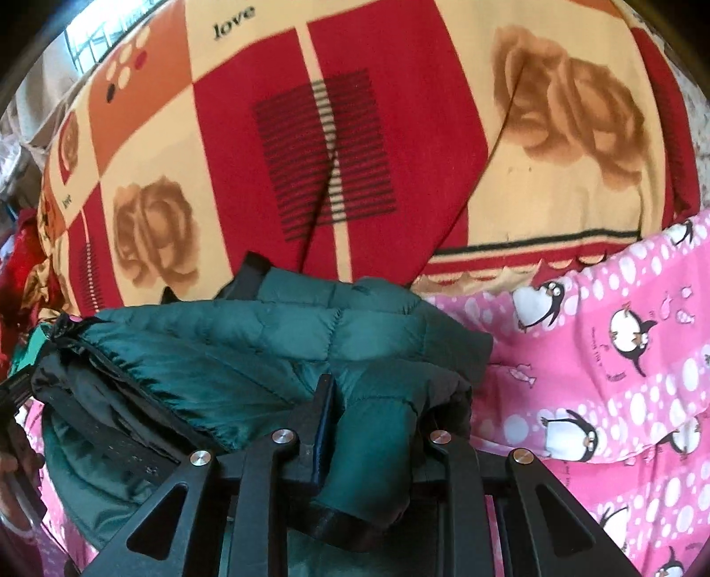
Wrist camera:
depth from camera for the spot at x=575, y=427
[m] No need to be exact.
Roughly 0.14 m from the viewpoint.
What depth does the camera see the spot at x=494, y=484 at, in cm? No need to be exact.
Approximately 6 cm.
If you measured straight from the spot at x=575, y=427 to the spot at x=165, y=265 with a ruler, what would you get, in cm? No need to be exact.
Around 44 cm, point to point.
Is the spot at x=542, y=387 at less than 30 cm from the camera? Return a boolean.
true
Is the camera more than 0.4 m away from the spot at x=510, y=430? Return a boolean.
false
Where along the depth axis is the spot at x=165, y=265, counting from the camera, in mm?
278 mm.
